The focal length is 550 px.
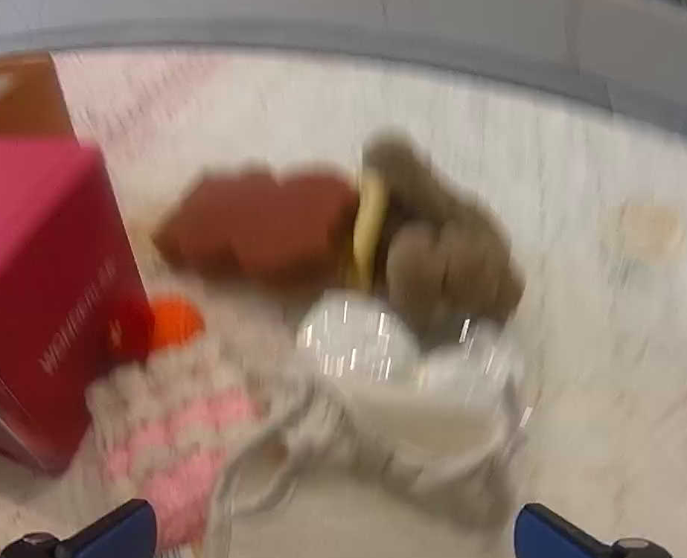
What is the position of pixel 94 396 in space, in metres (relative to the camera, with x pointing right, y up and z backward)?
(-0.112, -0.050, -0.230)

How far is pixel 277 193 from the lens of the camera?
29.3 cm

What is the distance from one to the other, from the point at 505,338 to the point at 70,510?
0.788 ft

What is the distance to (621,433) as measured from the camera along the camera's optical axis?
0.255 meters

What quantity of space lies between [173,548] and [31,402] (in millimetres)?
88

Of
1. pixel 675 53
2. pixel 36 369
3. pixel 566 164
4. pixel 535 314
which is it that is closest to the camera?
pixel 36 369

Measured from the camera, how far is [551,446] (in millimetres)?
249

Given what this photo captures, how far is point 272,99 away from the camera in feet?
1.543

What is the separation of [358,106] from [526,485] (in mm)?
340

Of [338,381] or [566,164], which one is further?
[566,164]

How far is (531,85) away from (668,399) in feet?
4.397

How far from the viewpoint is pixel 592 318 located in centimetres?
30.7

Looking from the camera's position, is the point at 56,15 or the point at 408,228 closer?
the point at 408,228

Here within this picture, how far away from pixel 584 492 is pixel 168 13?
1912 millimetres

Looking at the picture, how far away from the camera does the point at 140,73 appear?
0.524 metres

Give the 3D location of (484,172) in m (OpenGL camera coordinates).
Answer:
(0.103, 0.081, -0.401)

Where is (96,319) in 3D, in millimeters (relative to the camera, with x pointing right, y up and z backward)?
(-117, -16, -247)

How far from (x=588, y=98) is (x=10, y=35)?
2122mm

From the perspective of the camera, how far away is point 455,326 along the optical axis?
0.849 feet

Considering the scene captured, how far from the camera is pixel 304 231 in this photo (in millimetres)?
272

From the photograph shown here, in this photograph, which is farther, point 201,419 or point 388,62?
point 388,62

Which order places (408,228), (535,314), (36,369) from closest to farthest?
(36,369)
(408,228)
(535,314)

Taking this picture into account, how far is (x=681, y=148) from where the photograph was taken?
1.530 feet
